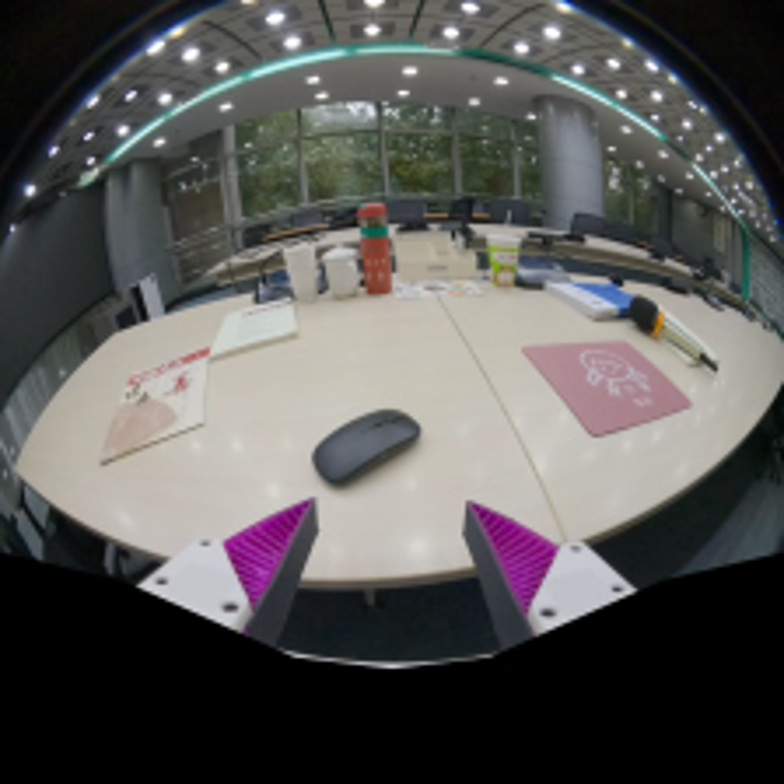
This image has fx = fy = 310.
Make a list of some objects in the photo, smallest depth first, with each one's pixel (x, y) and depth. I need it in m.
1. black computer mouse: [348, 453], 0.276 m
2. pink mouse pad: [607, 386], 0.356 m
3. illustrated paper booklet: [159, 404], 0.392 m
4. blue and white book: [589, 299], 0.592 m
5. illustrated paper booklet: [278, 320], 0.608 m
6. red bottle: [372, 218], 0.615 m
7. white mug: [299, 260], 0.643 m
8. green and white cup: [502, 250], 0.644 m
9. white mug: [341, 264], 0.654 m
10. illustrated paper booklet: [425, 288], 0.729 m

